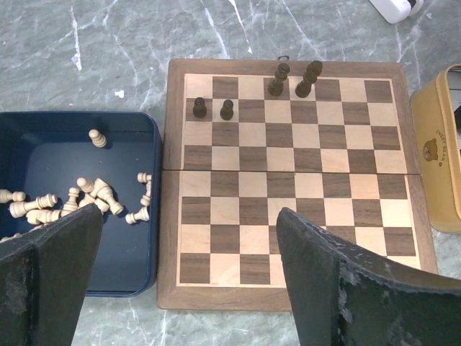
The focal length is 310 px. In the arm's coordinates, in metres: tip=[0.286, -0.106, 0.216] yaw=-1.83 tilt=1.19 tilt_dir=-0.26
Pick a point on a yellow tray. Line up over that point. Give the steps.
Yellow tray: pixel (450, 215)
Spot straight below the gripper: (193, 243)
Offset right in the image ≈ 0.269 m
Offset up in the image ≈ 0.031 m
Image right, in the arm's axes = (cos(yaw), sin(yaw)) = (cos(-1.83), sin(-1.83)) = (-0.256, -0.967)
Image up, in the arm's axes = (-sin(yaw), cos(yaw)) = (0.967, -0.256)
Move = offset right × image right + offset up × image up = 0.269 × (-0.256, -0.967) + 0.031 × (0.967, -0.256) = (-0.039, -0.268) m
Goal = tip + move = (0.286, -0.106) + (-0.039, -0.268) = (0.247, -0.374) m
Distance to move = √((-0.039)² + (-0.268)²) = 0.271 m
Lined up before the move (within 0.02 m)? 0.271 ≥ 0.02, so no
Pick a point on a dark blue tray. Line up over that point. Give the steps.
Dark blue tray: pixel (39, 153)
Spot straight below the gripper: (193, 243)
Offset right in the image ≈ -0.189 m
Offset up in the image ≈ 0.105 m
Image right, in the arm's axes = (cos(yaw), sin(yaw)) = (cos(-1.83), sin(-1.83)) = (-0.256, -0.967)
Image up, in the arm's axes = (-sin(yaw), cos(yaw)) = (0.967, -0.256)
Move = offset right × image right + offset up × image up = -0.189 × (-0.256, -0.967) + 0.105 × (0.967, -0.256) = (0.150, 0.156) m
Goal = tip + move = (0.286, -0.106) + (0.150, 0.156) = (0.436, 0.050) m
Distance to move = √(0.150² + 0.156²) = 0.216 m
Lined up before the move (within 0.02 m)? 0.216 ≥ 0.02, so no
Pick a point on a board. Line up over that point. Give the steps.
Board: pixel (315, 154)
Spot straight below the gripper: (193, 243)
Offset right in the image ≈ 0.134 m
Offset up in the image ≈ 0.100 m
Image right, in the arm's axes = (cos(yaw), sin(yaw)) = (cos(-1.83), sin(-1.83)) = (-0.256, -0.967)
Image up, in the arm's axes = (-sin(yaw), cos(yaw)) = (0.967, -0.256)
Move = offset right × image right + offset up × image up = 0.134 × (-0.256, -0.967) + 0.100 × (0.967, -0.256) = (0.062, -0.155) m
Goal = tip + move = (0.286, -0.106) + (0.062, -0.155) = (0.348, -0.261) m
Distance to move = √(0.062² + (-0.155)²) = 0.167 m
Lined up before the move (within 0.02 m)? 0.167 ≥ 0.02, so no
